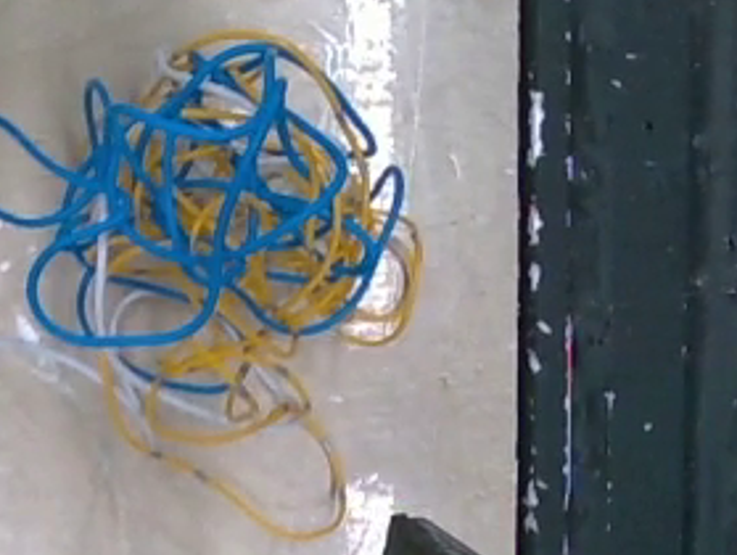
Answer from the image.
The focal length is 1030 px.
- From the camera, how far is pixel (550, 38)?
A) 10 inches B) 15 inches
- A
- I'd like the distance from the camera to pixel (466, 278).
A) 5 inches B) 10 inches
- B
- I want to know how far pixel (463, 167) is from the camera.
A) 4 inches B) 17 inches C) 6 inches D) 10 inches
- D
